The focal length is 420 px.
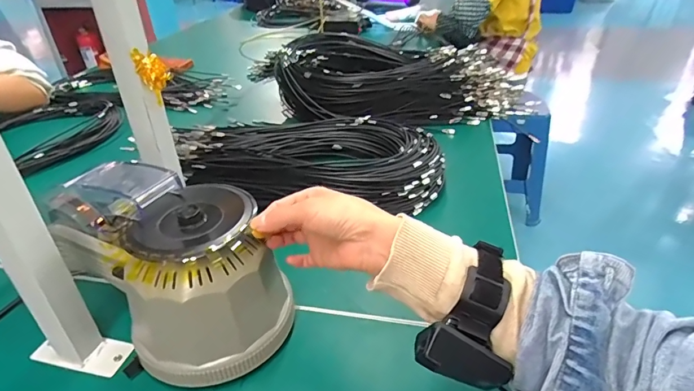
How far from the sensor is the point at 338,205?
344 millimetres

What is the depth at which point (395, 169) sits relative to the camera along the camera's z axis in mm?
614

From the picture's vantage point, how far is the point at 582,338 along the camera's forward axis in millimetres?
294

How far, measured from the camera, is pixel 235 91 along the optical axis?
112.3 cm

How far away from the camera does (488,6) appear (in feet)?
4.303

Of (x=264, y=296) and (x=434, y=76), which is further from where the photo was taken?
(x=434, y=76)

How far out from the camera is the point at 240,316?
381 millimetres

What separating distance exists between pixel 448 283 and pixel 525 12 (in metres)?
1.415

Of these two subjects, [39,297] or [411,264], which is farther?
[39,297]

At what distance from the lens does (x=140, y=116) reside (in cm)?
47.9

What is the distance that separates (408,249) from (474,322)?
0.250ft

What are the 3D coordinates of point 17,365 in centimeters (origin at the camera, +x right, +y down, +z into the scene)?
(-33.7, 17.4, 43.3)

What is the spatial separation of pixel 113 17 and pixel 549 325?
1.592ft

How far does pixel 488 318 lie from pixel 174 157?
40.8cm

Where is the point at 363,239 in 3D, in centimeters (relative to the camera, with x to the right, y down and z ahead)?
(1.3, 3.5, 33.8)

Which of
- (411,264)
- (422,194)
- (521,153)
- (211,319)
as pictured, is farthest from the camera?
(521,153)

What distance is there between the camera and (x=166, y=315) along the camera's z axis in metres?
0.365

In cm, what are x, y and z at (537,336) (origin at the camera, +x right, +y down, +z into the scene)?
(13.8, 10.2, 30.5)

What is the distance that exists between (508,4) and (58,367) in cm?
147.2

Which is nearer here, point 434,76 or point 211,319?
point 211,319

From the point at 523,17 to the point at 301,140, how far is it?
1097mm

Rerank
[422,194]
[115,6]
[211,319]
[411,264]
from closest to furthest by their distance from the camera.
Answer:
[411,264]
[211,319]
[115,6]
[422,194]

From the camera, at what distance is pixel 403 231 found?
1.084 ft
